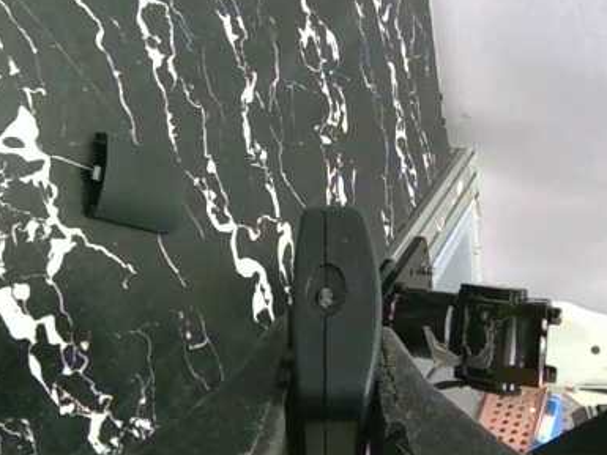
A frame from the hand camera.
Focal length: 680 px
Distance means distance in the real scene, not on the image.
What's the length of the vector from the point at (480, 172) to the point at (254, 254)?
Estimated: 0.474 metres.
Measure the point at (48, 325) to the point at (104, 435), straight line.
About 0.066 metres, straight-line.
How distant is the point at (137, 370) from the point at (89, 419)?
My estimate is 0.035 metres.
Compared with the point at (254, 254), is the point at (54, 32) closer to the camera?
yes
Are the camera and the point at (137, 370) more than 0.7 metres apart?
no
